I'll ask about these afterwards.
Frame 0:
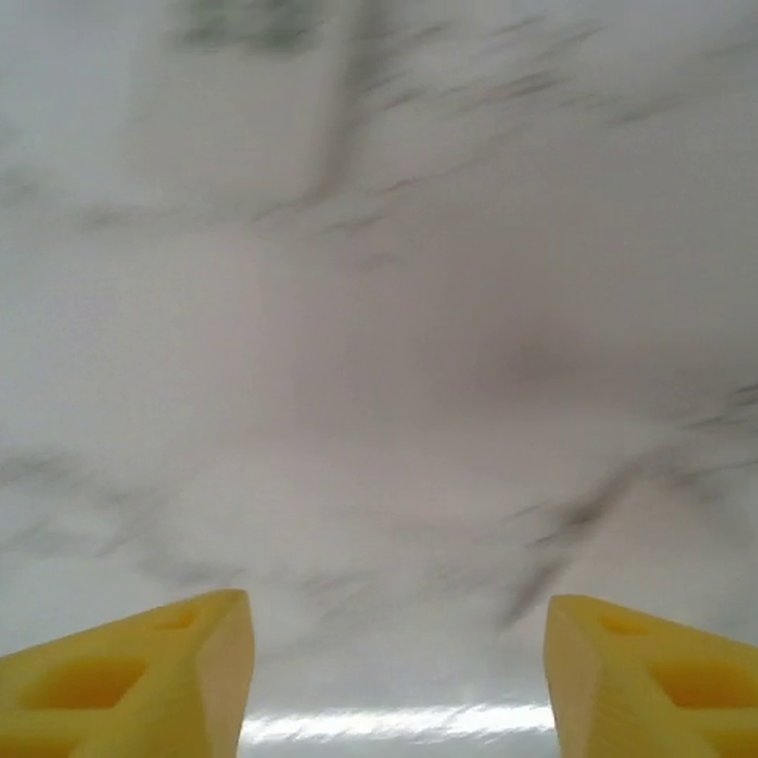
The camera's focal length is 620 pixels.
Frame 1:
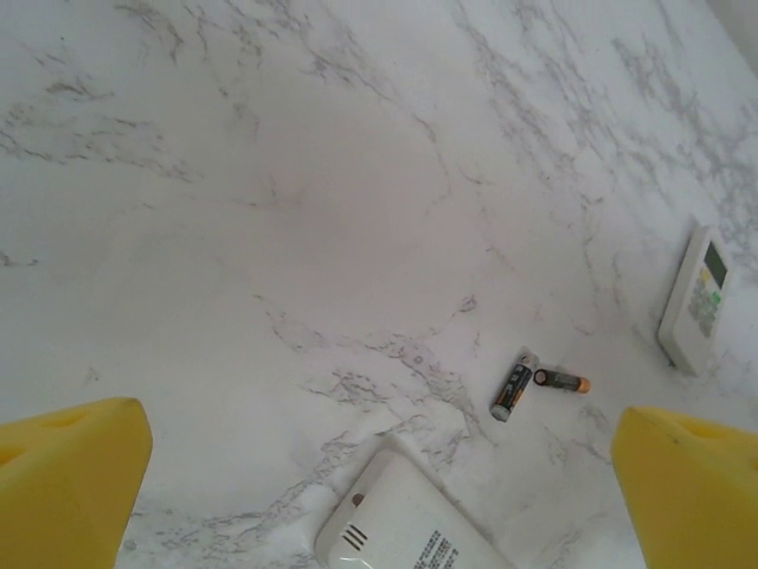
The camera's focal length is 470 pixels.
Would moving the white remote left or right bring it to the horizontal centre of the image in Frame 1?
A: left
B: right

A: left

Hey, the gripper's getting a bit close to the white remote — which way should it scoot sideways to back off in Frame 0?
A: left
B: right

B: right

